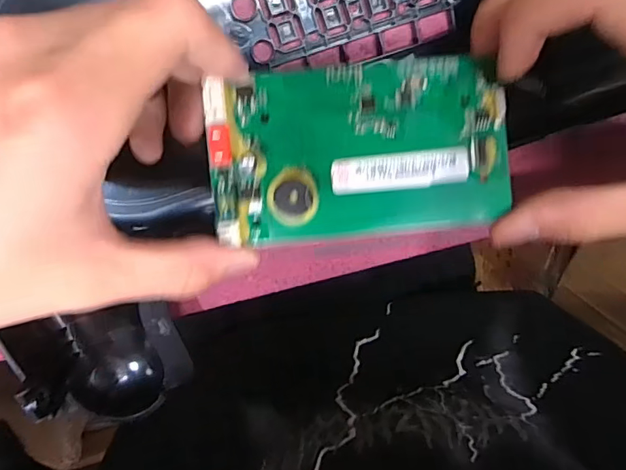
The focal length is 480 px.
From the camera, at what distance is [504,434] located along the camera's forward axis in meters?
0.27

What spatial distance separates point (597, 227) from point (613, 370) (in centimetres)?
17.3

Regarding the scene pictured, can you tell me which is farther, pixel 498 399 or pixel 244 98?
pixel 498 399

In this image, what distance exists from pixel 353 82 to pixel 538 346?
245 millimetres

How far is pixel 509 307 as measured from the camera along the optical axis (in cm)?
35.5

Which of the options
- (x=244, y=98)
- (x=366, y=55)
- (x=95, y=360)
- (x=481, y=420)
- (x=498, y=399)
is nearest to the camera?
(x=244, y=98)

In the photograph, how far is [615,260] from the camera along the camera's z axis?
0.47 m

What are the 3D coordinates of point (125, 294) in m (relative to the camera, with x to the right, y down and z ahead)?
(-0.057, 0.018, 0.147)

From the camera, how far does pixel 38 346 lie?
201 mm

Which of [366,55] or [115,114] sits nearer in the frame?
[115,114]

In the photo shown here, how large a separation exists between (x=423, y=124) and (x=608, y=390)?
218mm

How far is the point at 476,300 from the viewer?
374mm

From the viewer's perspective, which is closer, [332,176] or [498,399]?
[332,176]

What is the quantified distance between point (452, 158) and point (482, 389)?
217mm

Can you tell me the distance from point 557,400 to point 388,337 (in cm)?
12.8

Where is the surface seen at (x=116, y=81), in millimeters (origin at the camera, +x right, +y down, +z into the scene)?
(-49, -38, 119)

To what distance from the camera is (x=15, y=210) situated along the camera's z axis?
116mm

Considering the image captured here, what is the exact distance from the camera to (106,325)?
0.23 metres

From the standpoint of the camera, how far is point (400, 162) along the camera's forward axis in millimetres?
173

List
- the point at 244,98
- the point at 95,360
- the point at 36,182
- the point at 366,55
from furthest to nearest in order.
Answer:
1. the point at 95,360
2. the point at 366,55
3. the point at 244,98
4. the point at 36,182

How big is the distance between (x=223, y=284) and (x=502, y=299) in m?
0.23

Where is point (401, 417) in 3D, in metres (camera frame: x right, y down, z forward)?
(0.055, 0.113, 0.298)

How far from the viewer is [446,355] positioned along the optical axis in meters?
0.36
